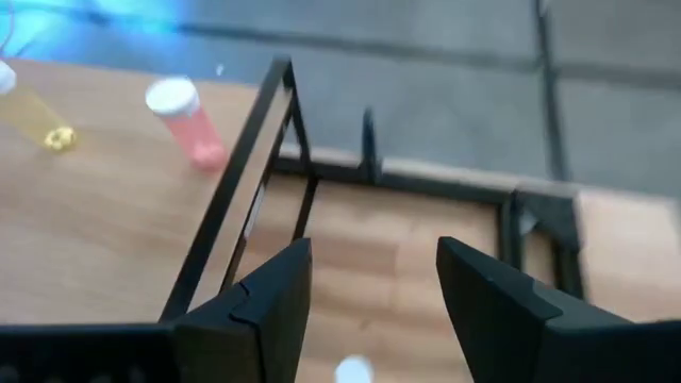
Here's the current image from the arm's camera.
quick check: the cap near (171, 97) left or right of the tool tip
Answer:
Left
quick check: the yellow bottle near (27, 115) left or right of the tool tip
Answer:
Left
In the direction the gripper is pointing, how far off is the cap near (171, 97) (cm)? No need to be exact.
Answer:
10 cm
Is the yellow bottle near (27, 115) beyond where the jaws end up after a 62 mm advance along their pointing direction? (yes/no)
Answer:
Yes
